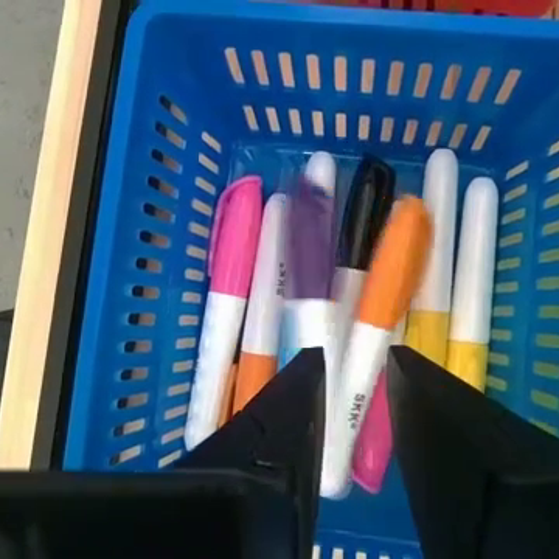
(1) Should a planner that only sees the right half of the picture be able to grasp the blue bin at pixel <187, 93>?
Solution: no
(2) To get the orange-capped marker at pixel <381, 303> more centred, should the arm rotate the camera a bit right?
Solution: yes
